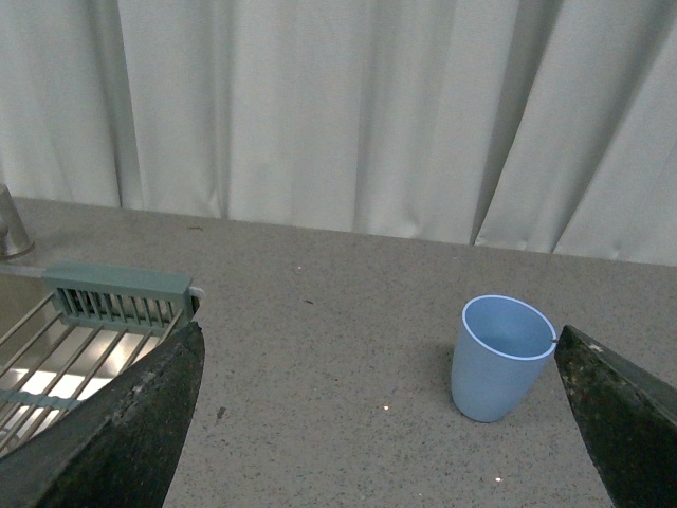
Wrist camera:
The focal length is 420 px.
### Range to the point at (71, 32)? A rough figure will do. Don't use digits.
Fifty-six centimetres.

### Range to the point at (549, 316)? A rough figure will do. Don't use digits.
Fifty-four centimetres.

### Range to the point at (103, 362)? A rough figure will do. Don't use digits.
Forty-eight centimetres.

